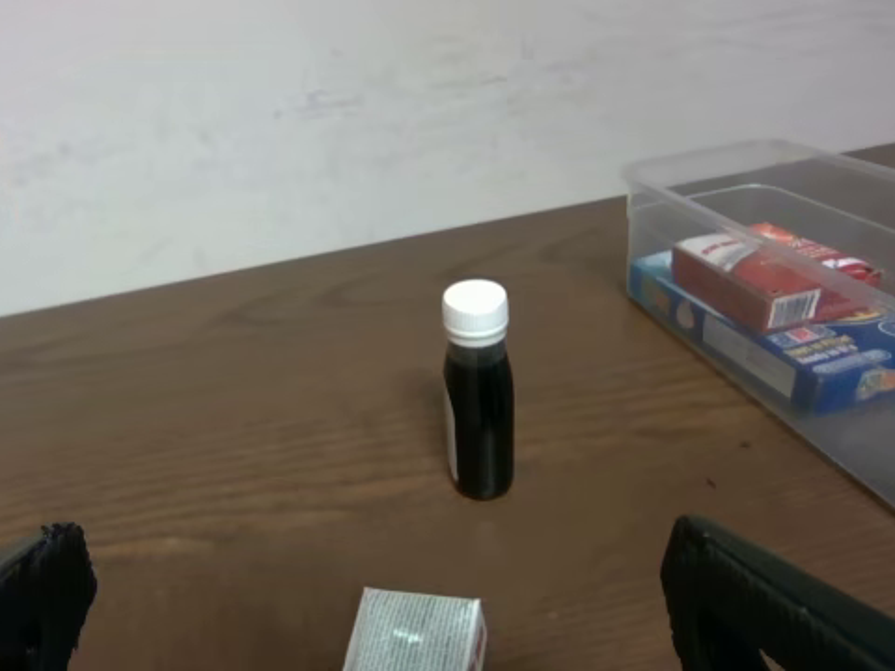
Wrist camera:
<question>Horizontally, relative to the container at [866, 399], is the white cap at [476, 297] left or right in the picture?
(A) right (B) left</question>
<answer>B</answer>
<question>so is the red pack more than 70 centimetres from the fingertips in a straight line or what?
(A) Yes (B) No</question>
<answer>B</answer>
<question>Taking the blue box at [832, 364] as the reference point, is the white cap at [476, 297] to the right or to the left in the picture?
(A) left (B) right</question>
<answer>A</answer>
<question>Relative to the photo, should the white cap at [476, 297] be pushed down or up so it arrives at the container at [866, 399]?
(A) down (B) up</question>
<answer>A</answer>
